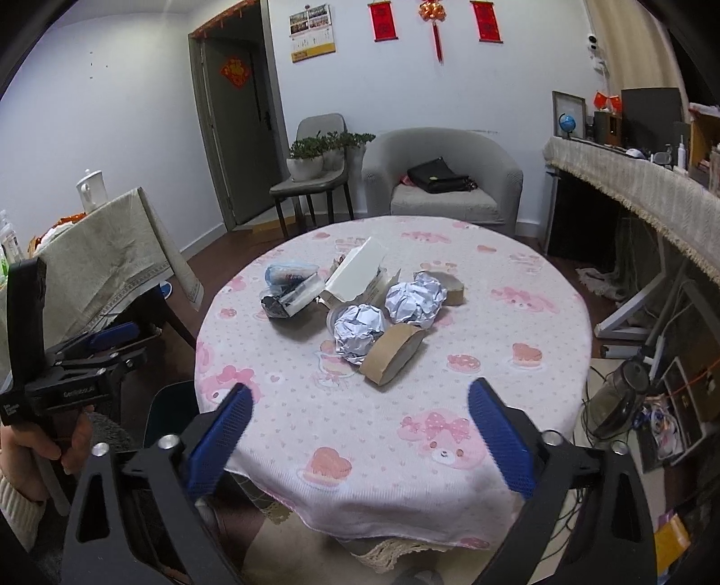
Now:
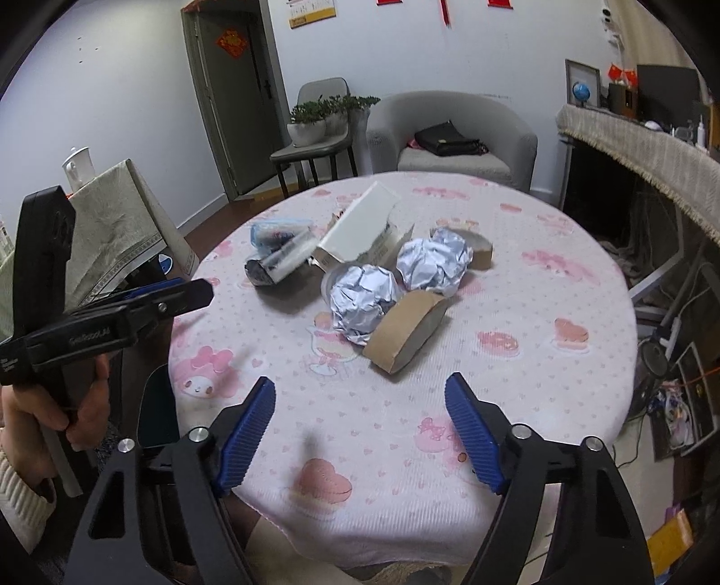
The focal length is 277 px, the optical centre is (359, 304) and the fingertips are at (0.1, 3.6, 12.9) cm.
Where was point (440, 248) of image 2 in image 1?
[419, 290]
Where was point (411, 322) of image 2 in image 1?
[394, 348]
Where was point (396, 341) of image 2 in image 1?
[383, 361]
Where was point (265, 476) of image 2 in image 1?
[284, 461]
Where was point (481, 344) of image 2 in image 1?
[450, 364]
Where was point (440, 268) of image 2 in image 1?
[419, 306]
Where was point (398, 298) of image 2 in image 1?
[386, 329]
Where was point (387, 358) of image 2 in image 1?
[377, 373]
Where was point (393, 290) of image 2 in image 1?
[382, 323]
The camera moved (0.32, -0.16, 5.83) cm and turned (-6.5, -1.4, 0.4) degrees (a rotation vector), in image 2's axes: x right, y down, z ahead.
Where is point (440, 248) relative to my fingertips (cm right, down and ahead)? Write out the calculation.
In image 1: (419, 290)
Lens distortion: too large to triangulate
Depth by eye ≈ 19.9 cm
Right of the camera ≈ 6.1 cm
Down from the camera ≈ -4.2 cm
From the fingertips = (right, down, depth) - fingertips = (6.1, -4.2, 19.9) - (0.1, 3.6, 12.9) = (6.0, -7.8, 7.0) cm
Is that point where the fingertips would close? no
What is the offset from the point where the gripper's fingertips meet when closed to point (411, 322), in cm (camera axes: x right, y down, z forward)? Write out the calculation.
In image 1: (394, 348)
Lens distortion: small
With the camera's turn undone = (394, 348) rotated by (6.5, 1.4, -0.4) degrees = (401, 316)
Disparity in x = 401 - 411 = -10 px
Pixels from centre = 401 - 359 = 42 px
Depth = (focal length * move right - pixels from centre * move ahead) / disparity = (277 * 0.32 - 42 * 5.83) / (-10) = (88.64 - 244.86) / (-10) = -156.22 / (-10) = 15.6 cm
Right of the camera = (x - centre x) * depth / focal length = (411 - 359) * 15.6 / 277 = 2.9 cm
Down from the camera = (y - centre y) * depth / focal length = (322 - 304) * 15.6 / 277 = 1.0 cm
From the fingertips = (right, down, depth) - fingertips = (2.9, 1.0, 15.6) - (0.1, 3.6, 12.9) = (2.8, -2.6, 2.7) cm
Is that point where the fingertips would close? no
